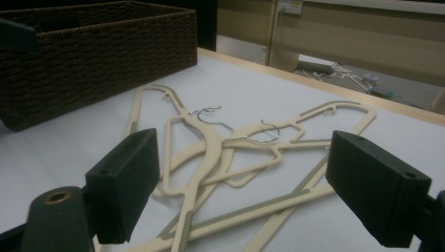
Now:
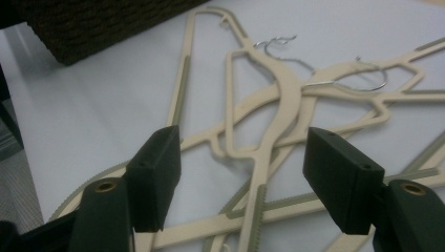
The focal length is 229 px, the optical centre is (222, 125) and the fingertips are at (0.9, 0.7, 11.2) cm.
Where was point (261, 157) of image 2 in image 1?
[189, 191]
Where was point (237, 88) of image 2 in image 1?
[174, 145]
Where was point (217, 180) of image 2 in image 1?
[156, 215]
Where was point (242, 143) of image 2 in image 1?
[176, 185]
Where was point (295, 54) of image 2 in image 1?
[220, 119]
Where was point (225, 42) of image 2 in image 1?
[166, 111]
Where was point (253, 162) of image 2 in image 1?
[184, 196]
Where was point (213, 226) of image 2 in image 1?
[150, 247]
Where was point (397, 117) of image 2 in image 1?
[288, 159]
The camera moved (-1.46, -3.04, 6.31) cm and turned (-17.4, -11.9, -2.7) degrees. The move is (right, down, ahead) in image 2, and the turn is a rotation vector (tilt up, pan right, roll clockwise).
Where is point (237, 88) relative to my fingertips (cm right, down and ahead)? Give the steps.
Match in image 1: (174, 145)
Lens distortion: small
With the camera's turn undone = (174, 145) rotated by (17.4, 11.9, 2.7) degrees = (223, 74)
Disparity in x = 223 - 237 = -14 px
Pixels from centre = 223 - 222 = 1 px
Depth = (focal length * move right - pixels from centre * move ahead) / disparity = (229 * (-1.46) - 1 * 6.31) / (-14) = (-334.34 - 6.31) / (-14) = -340.65 / (-14) = 24.3 cm
Right of the camera = (x - centre x) * depth / focal length = (237 - 222) * 24.3 / 229 = 1.6 cm
Down from the camera = (y - centre y) * depth / focal length = (88 - 125) * 24.3 / 229 = -3.9 cm
Offset = (right, down, depth) - fingertips = (1.6, -3.9, 24.3) - (0.9, 0.7, 11.2) = (0.7, -4.6, 13.1) cm
Between the fingers? no
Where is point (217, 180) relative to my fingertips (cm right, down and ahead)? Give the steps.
Match in image 1: (156, 215)
Lens distortion: small
With the camera's turn undone = (156, 215) rotated by (17.4, 11.9, 2.7) degrees = (206, 137)
Disparity in y = 137 - 180 = -43 px
Pixels from centre = 137 - 125 = 12 px
Depth = (focal length * move down - pixels from centre * move ahead) / disparity = (229 * (-3.04) - 12 * 6.31) / (-43) = (-696.16 - 75.72) / (-43) = -771.88 / (-43) = 18.0 cm
Right of the camera = (x - centre x) * depth / focal length = (217 - 222) * 18.0 / 229 = -0.4 cm
Down from the camera = (y - centre y) * depth / focal length = (180 - 125) * 18.0 / 229 = 4.3 cm
Offset = (right, down, depth) - fingertips = (-0.4, 4.3, 18.0) - (0.9, 0.7, 11.2) = (-1.3, 3.6, 6.8) cm
Between the fingers? no
